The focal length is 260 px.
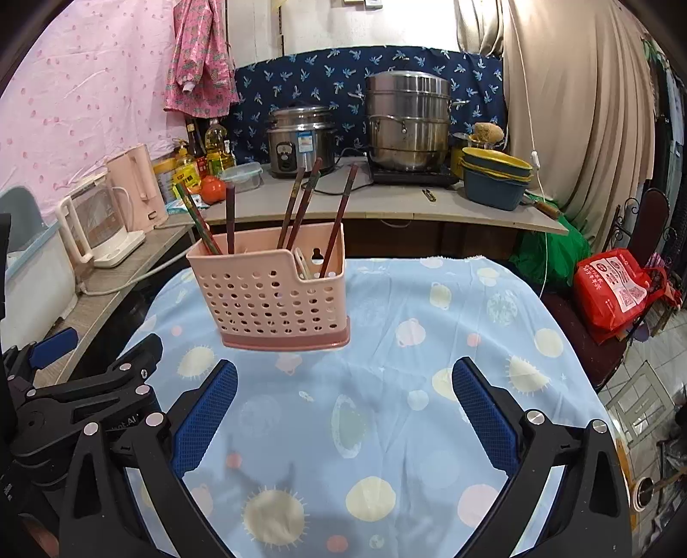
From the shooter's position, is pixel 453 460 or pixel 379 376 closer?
pixel 453 460

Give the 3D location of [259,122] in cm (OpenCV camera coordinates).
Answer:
(-39.5, -75.8, 100.1)

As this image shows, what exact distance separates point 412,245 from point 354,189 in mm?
245

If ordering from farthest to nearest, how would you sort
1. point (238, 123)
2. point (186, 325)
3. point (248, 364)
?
point (238, 123)
point (186, 325)
point (248, 364)

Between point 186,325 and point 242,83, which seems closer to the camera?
point 186,325

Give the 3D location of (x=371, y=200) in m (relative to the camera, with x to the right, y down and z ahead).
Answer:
(0.068, -0.236, 0.682)

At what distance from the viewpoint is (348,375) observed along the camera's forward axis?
300 millimetres

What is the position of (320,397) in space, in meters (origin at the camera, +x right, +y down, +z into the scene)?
(-0.028, 0.124, 0.285)

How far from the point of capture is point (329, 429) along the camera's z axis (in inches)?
10.00

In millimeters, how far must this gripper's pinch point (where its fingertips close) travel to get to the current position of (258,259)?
177

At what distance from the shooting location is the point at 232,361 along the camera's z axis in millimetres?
328

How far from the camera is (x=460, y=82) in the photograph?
0.772 metres

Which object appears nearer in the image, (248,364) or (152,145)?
(248,364)

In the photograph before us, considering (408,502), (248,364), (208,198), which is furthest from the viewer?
(208,198)

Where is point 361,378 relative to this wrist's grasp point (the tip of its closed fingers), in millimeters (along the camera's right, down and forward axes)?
(17, 67, 166)

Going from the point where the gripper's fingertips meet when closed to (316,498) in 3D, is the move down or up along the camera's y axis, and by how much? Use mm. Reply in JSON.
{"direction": "down", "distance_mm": 163}

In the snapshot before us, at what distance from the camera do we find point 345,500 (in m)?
0.192

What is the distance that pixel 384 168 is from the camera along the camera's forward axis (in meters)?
0.783

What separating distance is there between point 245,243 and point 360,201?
0.424 metres

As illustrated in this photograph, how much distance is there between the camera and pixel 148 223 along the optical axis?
0.566 meters

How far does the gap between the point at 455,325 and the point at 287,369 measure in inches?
9.11

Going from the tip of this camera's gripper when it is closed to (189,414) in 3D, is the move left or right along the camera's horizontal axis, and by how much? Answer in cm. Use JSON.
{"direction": "left", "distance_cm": 4.9}

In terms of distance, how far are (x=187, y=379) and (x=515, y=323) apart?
47.2cm

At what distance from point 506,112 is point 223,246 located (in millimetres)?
1132

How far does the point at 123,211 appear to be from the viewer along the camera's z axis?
1.648 feet

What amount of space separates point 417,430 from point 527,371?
0.511 feet

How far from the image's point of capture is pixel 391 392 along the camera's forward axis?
10.92 inches
